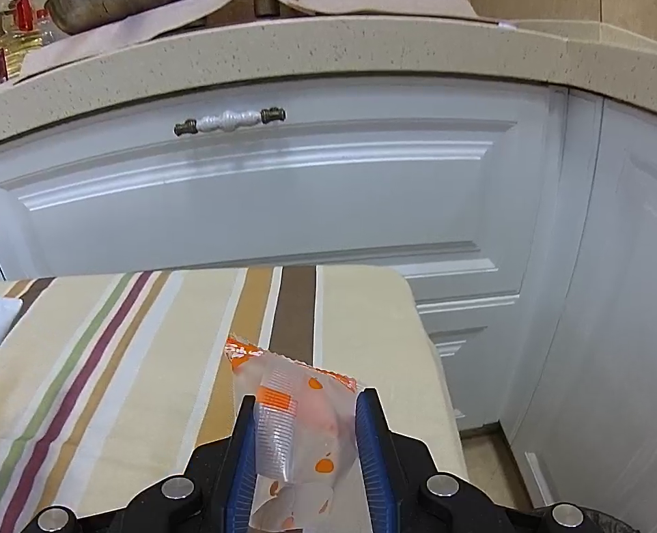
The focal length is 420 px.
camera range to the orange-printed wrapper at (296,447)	11 centimeters
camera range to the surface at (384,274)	36 centimeters
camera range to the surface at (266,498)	12 centimeters
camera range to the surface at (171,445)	21 centimeters
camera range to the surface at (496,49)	40 centimeters
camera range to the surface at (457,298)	59 centimeters
